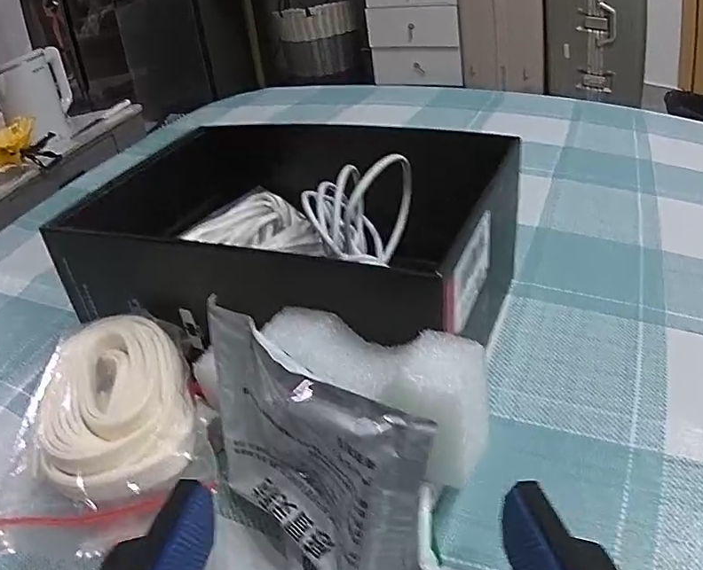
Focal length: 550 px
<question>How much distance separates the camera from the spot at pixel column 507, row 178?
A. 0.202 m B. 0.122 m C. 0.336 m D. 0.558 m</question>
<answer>A.</answer>
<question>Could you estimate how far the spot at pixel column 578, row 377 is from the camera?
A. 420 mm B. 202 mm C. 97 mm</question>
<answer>B.</answer>
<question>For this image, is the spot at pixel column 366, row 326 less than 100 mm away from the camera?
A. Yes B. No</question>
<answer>B.</answer>
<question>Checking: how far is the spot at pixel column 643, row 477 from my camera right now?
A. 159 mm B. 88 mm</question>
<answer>A.</answer>
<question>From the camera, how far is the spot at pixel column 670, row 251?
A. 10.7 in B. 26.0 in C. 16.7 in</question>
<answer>A.</answer>
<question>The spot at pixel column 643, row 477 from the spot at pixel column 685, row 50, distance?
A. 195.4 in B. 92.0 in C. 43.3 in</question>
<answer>B.</answer>
